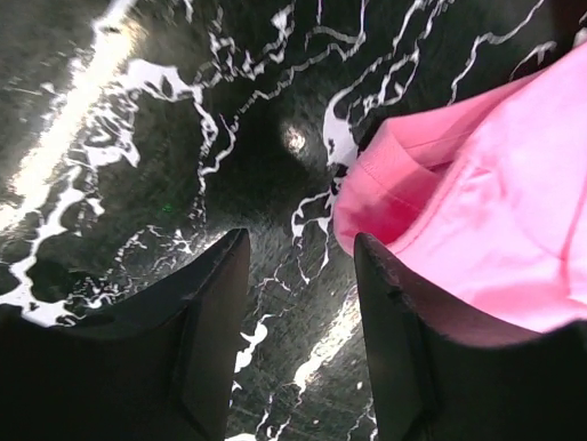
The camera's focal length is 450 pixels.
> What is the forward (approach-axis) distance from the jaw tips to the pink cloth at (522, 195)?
approx. 5.1 cm
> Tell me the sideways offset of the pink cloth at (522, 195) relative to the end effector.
right by 10.3 cm
